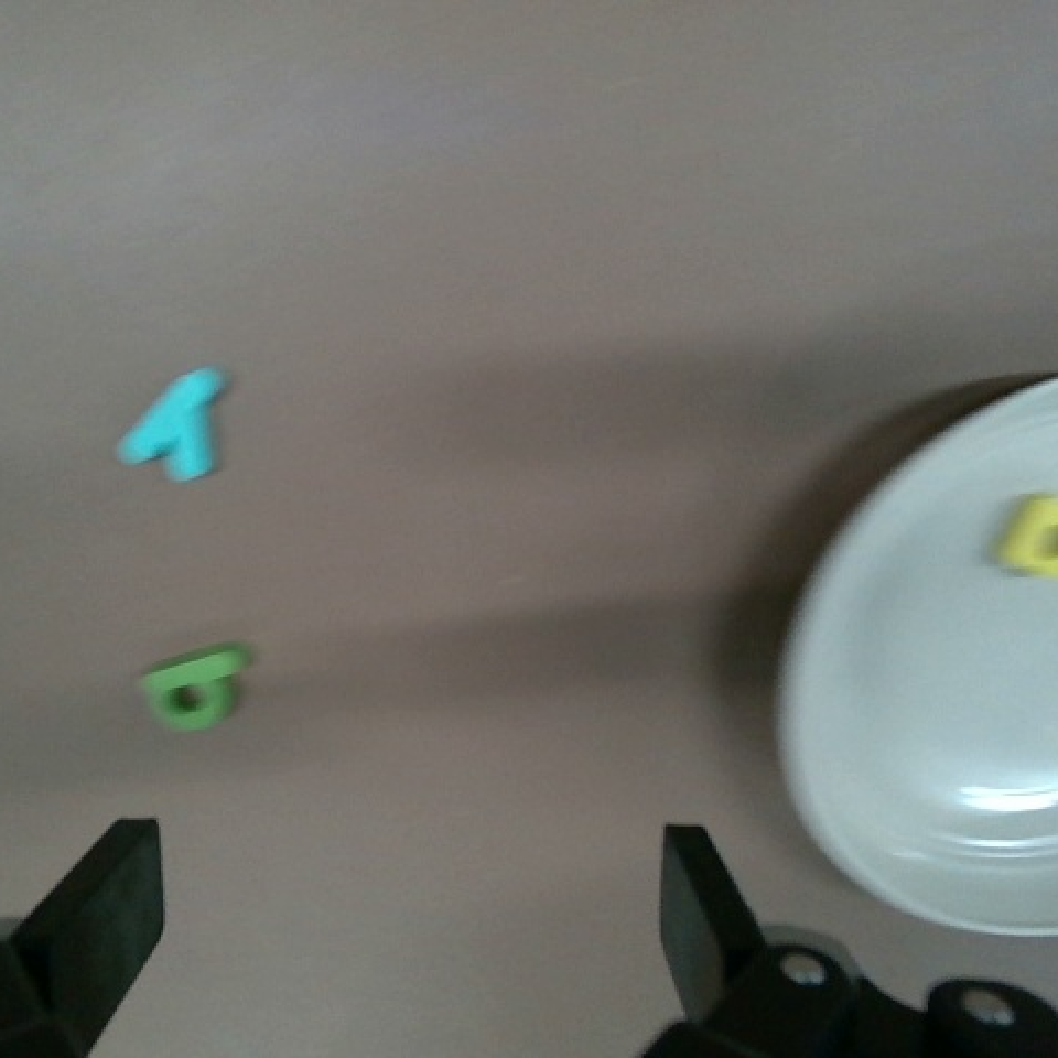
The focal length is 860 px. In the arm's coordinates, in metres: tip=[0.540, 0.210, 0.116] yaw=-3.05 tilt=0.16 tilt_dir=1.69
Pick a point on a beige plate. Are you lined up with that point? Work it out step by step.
Beige plate: pixel (933, 750)
Spot straight below the gripper: (435, 613)
Offset right in the image ≈ 0.170 m
Offset up in the image ≈ -0.053 m
Image right, in the arm's axes = (cos(yaw), sin(yaw)) = (cos(-3.05), sin(-3.05)) = (-0.996, -0.091)
Image up, in the arm's axes = (-sin(yaw), cos(yaw)) = (0.091, -0.996)
Move = offset right × image right + offset up × image up = 0.170 × (-0.996, -0.091) + (-0.053) × (0.091, -0.996) = (-0.174, 0.037) m
Goal = tip + move = (0.540, 0.210) + (-0.174, 0.037) = (0.366, 0.247) m
Distance to move = √((-0.174)² + 0.037²) = 0.178 m
Lined up (within 0.02 m)? 0.178 ≥ 0.02, so no
